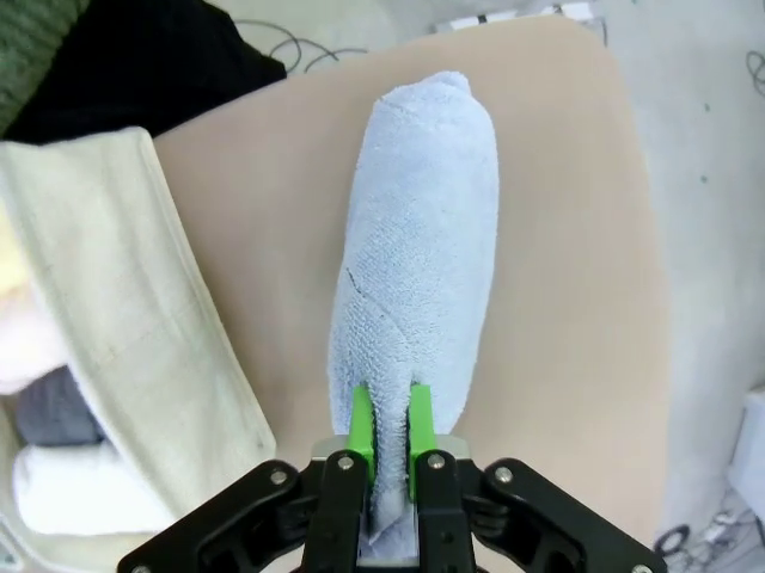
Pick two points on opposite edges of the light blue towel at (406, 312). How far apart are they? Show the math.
True size: about 6.1 cm
Endpoints: (334, 302), (482, 324)
Size in the image = sqrt((482 - 334)^2 + (324 - 302)^2) = 150 px
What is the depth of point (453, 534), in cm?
8.1
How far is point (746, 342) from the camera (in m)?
1.254
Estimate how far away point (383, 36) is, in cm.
103.6
